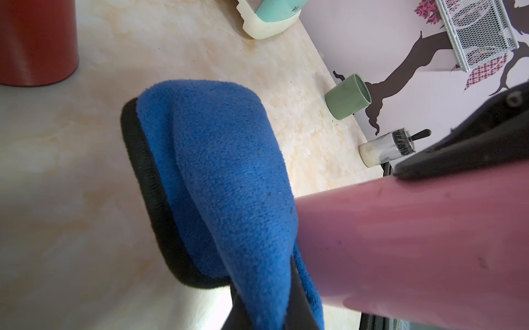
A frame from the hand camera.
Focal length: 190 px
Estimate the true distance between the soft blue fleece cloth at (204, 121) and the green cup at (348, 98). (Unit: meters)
0.430 meters

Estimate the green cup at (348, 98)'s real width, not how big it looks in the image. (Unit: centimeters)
7.5 centimeters

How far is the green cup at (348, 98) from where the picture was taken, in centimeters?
42.7 centimeters

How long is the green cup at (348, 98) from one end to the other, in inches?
4.1 inches

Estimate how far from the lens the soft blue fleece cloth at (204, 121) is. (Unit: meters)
0.071 meters

